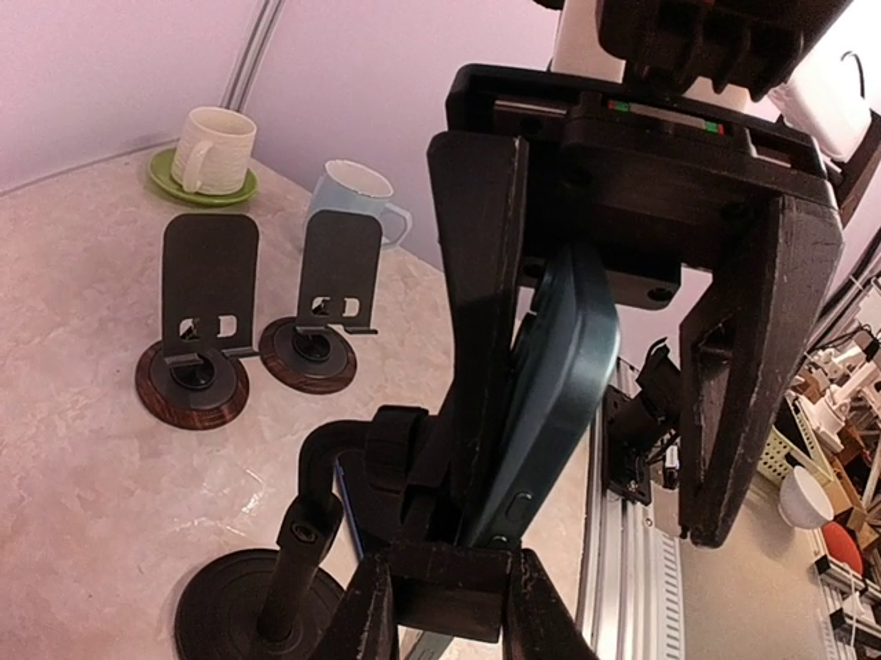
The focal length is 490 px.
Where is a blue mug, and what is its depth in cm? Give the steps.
Location: (350, 186)
Opposite edges: (318, 183), (412, 223)
Apparent size = √((412 − 318)² + (223 − 183)²) = 102 px
True size ≈ 11.3 cm
Distance from the camera = focal length × true size ÷ apparent size = 490 × 11.3 ÷ 102 = 54.3 cm
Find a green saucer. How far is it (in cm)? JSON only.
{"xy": [160, 165], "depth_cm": 52.4}
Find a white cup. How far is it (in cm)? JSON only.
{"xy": [212, 157], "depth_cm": 50.4}
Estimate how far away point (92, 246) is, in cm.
38.9
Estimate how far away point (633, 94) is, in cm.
9.9
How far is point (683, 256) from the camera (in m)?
0.117
